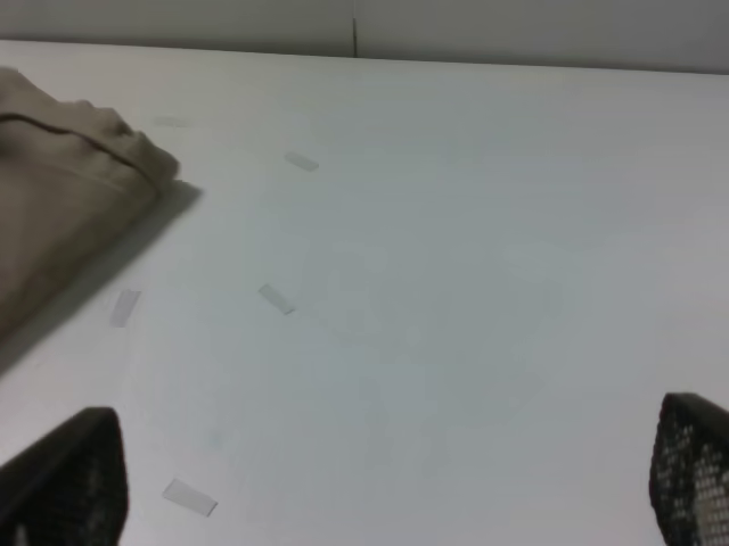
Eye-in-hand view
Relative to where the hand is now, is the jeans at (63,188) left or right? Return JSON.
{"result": "left"}

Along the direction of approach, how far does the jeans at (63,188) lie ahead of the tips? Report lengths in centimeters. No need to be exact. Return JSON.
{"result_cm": 34}

